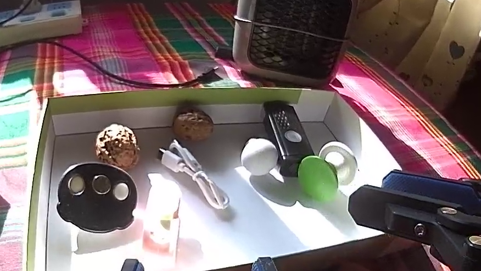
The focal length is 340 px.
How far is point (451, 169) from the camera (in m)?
0.29
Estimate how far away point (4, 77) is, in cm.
29.7
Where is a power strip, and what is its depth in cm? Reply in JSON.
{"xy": [5, 29], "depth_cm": 33.6}
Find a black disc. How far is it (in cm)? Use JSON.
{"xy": [97, 196], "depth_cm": 18.4}
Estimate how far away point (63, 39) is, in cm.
36.5
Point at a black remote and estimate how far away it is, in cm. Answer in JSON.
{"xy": [281, 132], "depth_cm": 24.1}
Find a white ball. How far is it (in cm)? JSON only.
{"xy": [259, 154], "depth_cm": 22.4}
